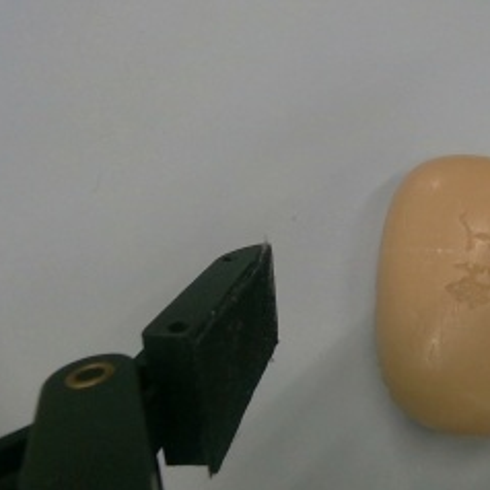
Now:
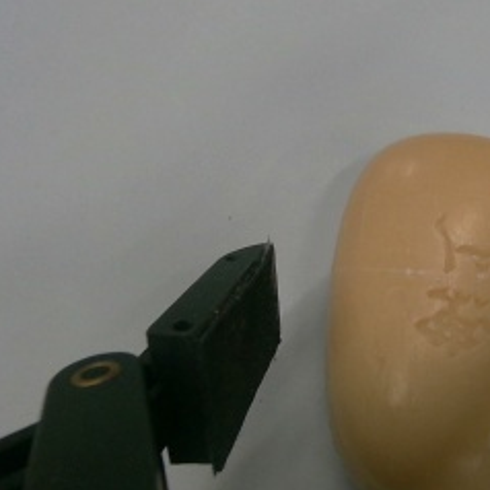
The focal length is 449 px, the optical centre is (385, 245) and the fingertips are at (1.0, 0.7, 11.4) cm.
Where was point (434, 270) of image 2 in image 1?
[458, 250]
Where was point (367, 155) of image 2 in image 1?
[402, 172]
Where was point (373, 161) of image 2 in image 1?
[409, 175]
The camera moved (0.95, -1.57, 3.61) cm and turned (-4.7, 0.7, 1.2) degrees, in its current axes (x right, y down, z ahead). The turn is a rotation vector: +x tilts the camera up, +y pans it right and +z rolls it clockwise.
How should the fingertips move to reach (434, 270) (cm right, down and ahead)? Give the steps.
Match in image 1: (458, 250)
Lens distortion: small
With the camera's turn undone = (458, 250) rotated by (4.7, -0.7, -1.2) degrees = (452, 212)
Disparity in y = 212 - 270 = -58 px
Pixels from centre = 212 - 245 = -33 px
Depth = (focal length * move down - pixels from centre * move ahead) / disparity = (449 * (-1.57) - (-33) * 3.61) / (-58) = (-704.93 - (-119.13)) / (-58) = -585.8 / (-58) = 10.1 cm
Right of the camera = (x - centre x) * depth / focal length = (434 - 385) * 10.1 / 449 = 1.1 cm
Down from the camera = (y - centre y) * depth / focal length = (270 - 245) * 10.1 / 449 = 0.6 cm
From the fingertips = (right, down, depth) - fingertips = (1.1, 0.6, 10.1) - (1.0, 0.7, 11.4) = (0.1, -0.1, -1.3) cm
Is that point where the fingertips would close? yes
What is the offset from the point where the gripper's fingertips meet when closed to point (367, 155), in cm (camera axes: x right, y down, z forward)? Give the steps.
Match in image 1: (402, 172)
Lens distortion: small
With the camera's turn undone = (402, 172) rotated by (4.7, -0.7, -1.2) degrees = (395, 133)
Disparity in x = 395 - 367 = 28 px
Pixels from centre = 395 - 385 = 10 px
Depth = (focal length * move right - pixels from centre * move ahead) / disparity = (449 * 0.95 - 10 * 3.61) / 28 = (426.55 - 36.1) / 28 = 390.45 / 28 = 13.9 cm
Right of the camera = (x - centre x) * depth / focal length = (367 - 385) * 13.9 / 449 = -0.6 cm
Down from the camera = (y - centre y) * depth / focal length = (155 - 245) * 13.9 / 449 = -2.8 cm
From the fingertips = (right, down, depth) - fingertips = (-0.6, -2.8, 13.9) - (1.0, 0.7, 11.4) = (-1.6, -3.5, 2.5) cm
Is that point where the fingertips would close? no
